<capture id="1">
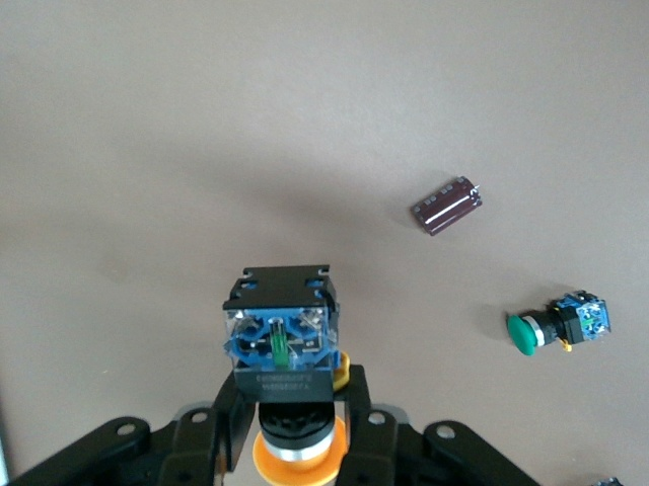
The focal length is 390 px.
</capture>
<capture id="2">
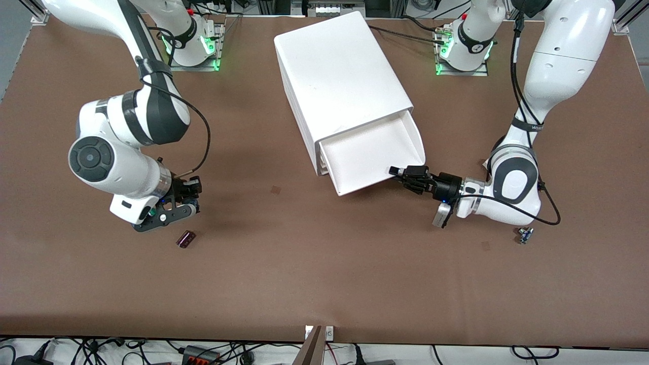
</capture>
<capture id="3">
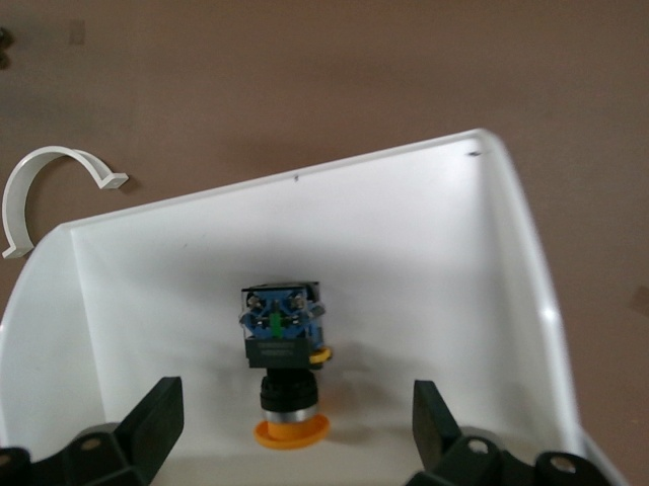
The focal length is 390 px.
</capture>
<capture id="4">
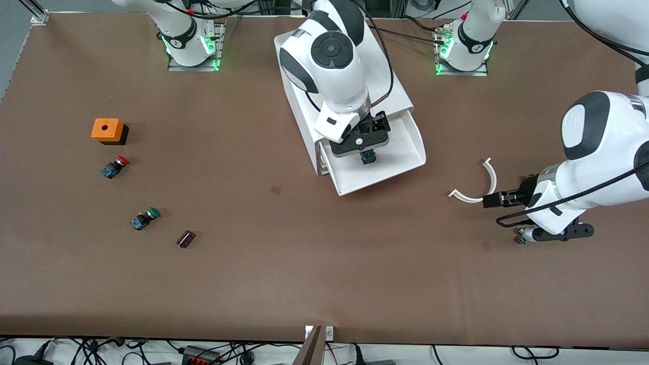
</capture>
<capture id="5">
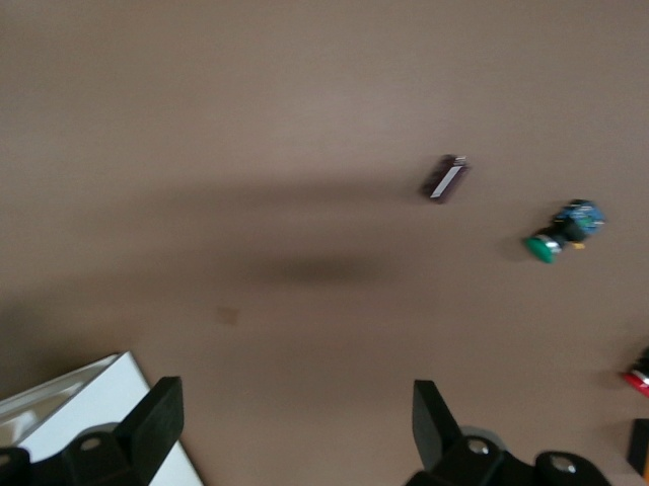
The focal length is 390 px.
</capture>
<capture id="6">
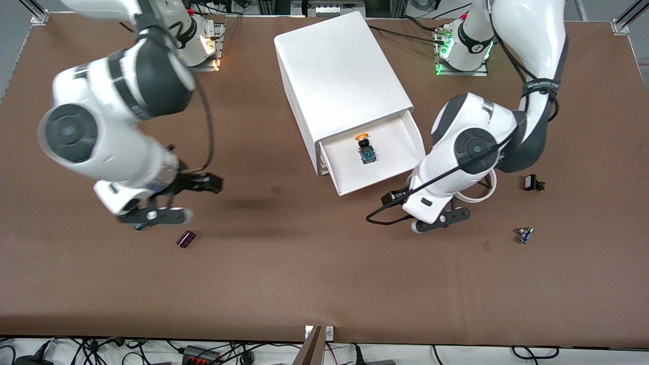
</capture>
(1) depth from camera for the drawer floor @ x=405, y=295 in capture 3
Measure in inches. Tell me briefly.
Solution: The depth is 7.8 inches.
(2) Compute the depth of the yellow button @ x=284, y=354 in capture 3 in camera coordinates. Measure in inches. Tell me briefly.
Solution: Approximately 7.6 inches.
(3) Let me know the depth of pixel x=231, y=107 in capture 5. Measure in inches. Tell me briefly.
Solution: It's roughly 17.7 inches from the lens.
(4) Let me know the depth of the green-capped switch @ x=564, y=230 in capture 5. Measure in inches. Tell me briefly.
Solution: I'd estimate 17.5 inches.
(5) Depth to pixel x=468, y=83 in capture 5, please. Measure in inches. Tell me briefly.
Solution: Its depth is about 17.0 inches.
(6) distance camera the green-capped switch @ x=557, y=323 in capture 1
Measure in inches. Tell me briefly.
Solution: Estimated at 13.8 inches.
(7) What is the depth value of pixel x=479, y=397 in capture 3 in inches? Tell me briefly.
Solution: It's 7.7 inches away.
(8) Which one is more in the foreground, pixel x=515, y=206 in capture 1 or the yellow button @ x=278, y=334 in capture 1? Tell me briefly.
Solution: Pretty sure it's the yellow button @ x=278, y=334 in capture 1.
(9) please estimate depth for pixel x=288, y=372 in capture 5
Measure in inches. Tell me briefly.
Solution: Pixel x=288, y=372 in capture 5 sits about 20.7 inches away.
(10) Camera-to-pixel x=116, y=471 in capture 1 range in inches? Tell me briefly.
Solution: 3.9 inches, roughly.
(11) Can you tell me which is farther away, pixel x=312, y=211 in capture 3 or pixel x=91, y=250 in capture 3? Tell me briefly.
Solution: Pixel x=91, y=250 in capture 3 is the farther one.
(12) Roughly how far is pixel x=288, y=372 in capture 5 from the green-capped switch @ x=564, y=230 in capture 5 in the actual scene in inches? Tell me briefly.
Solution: Straight line: 15.1 inches.
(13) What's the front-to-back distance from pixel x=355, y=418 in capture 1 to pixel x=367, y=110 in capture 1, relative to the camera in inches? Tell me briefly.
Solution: The gap is 8.5 inches.
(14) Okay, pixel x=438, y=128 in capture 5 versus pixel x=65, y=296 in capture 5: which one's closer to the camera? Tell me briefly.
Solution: Pixel x=438, y=128 in capture 5 is closest.
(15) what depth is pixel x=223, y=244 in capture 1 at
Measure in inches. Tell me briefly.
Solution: Approximately 14.5 inches.
